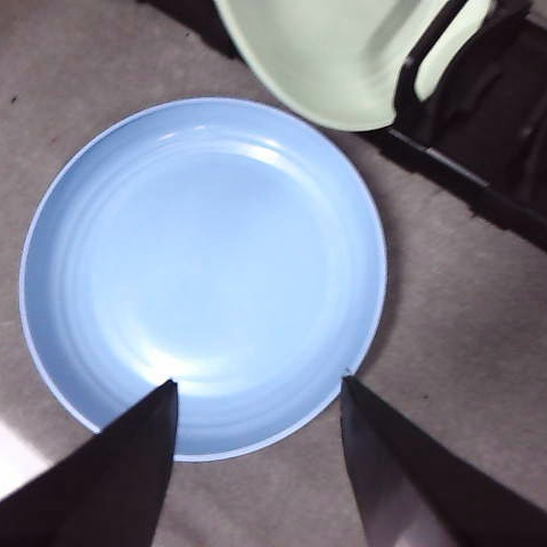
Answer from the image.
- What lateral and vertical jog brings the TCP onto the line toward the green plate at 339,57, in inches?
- Centering the claw on the green plate at 339,57 means moving it 1.8 inches right and 3.1 inches up.
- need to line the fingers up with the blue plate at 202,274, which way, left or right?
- To line up with the blue plate at 202,274, the gripper must shift left.
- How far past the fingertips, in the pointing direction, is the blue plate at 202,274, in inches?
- Along the tool axis, the blue plate at 202,274 sits beyond the tool tip by 6.9 inches.
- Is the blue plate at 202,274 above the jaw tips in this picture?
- Yes.
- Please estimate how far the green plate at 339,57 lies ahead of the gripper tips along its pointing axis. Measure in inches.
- Moving straight along its axis, the tool tip reaches the level of the green plate at 339,57 after 7.9 inches.
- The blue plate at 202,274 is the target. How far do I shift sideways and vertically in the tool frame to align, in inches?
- Aligning the claw with the blue plate at 202,274 in the tool frame takes 1.3 inches left and 1.5 inches down.
